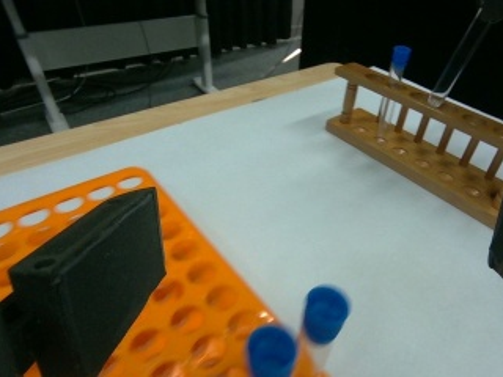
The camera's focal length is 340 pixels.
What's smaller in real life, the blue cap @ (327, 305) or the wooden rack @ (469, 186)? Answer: the blue cap
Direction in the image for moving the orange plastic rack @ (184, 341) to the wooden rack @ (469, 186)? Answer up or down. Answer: up
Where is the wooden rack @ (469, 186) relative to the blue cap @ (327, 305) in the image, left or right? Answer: right
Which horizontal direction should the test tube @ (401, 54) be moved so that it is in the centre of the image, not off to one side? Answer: left
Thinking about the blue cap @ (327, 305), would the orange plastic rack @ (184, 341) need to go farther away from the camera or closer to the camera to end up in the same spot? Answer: closer
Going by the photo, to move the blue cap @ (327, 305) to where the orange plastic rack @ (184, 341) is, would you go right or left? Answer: left
